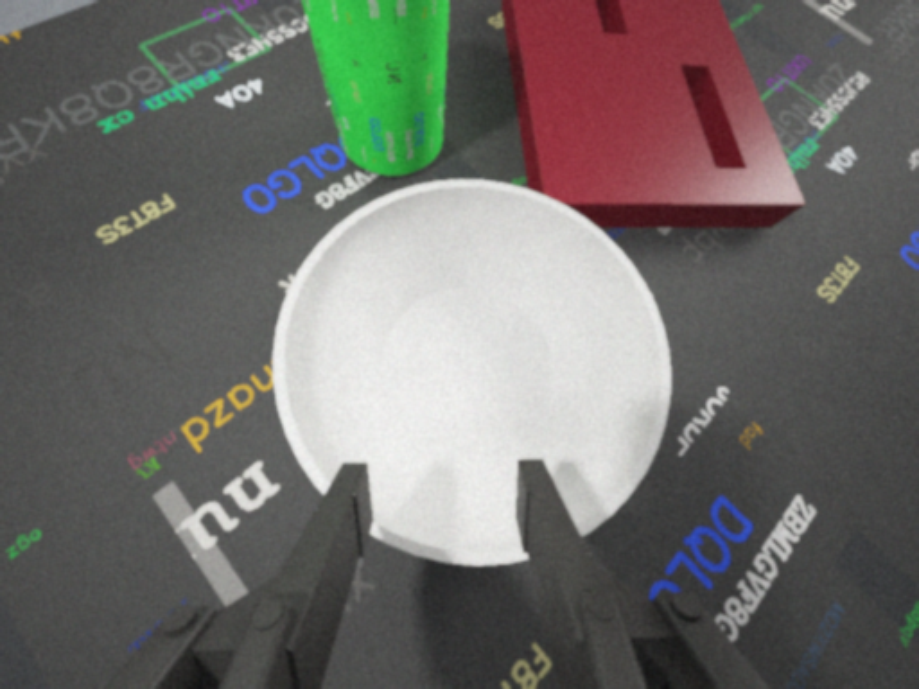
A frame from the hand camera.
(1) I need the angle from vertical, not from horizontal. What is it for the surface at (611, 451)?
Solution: 30 deg
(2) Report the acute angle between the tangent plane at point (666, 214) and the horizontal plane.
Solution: 90 deg
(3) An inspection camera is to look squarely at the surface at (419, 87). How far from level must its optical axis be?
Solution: 0 deg
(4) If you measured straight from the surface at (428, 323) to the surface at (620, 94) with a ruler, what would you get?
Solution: 20.2 cm
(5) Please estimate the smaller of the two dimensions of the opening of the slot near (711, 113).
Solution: 2.2 cm
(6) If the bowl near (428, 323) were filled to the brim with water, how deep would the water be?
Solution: 4.4 cm
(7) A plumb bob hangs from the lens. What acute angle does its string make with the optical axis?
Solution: 18 deg
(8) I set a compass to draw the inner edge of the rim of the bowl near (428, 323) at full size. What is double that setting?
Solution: 15.9 cm
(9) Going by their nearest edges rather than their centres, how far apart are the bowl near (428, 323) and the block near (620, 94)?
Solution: 2.4 cm
